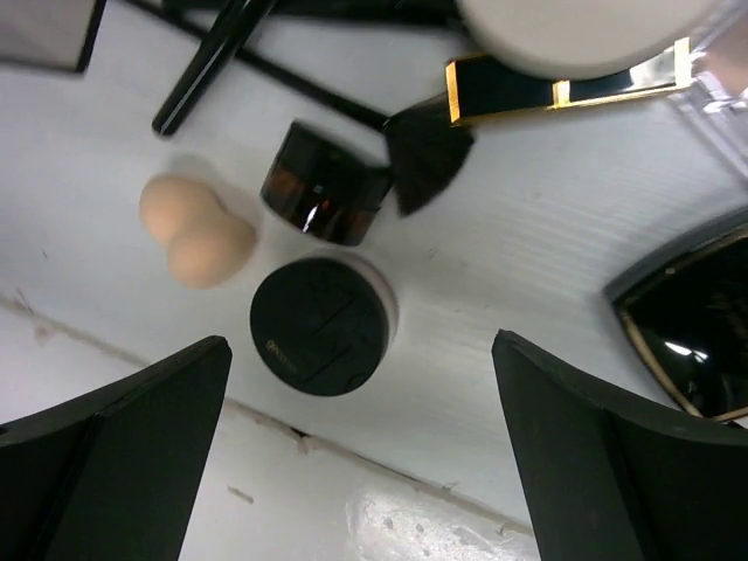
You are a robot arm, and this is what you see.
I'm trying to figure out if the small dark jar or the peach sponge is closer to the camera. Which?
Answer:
Comparing the small dark jar with the peach sponge, the nearer to the camera is the small dark jar.
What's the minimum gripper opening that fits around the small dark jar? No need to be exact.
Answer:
The width of the small dark jar is 43mm.
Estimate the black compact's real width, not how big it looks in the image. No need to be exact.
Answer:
From the image, the width of the black compact is estimated at 61mm.
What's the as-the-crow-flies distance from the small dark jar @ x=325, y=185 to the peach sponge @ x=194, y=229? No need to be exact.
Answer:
The actual distance between the small dark jar and the peach sponge is close to 69mm.
